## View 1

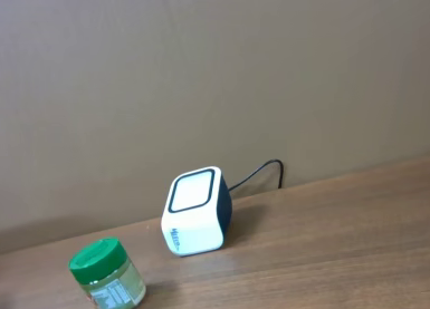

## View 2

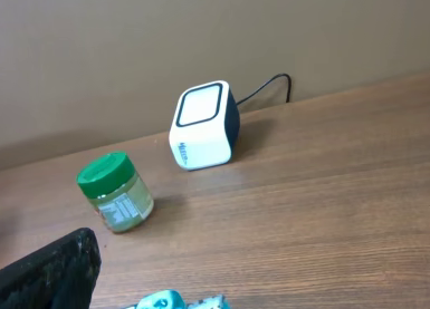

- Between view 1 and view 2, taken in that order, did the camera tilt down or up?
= down
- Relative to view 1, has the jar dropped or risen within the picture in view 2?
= risen
